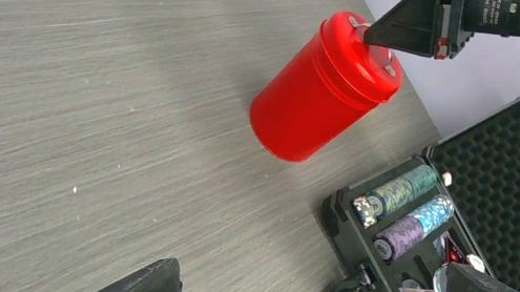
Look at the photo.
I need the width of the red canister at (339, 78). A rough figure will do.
0.10 metres
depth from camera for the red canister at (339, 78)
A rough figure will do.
0.47 metres
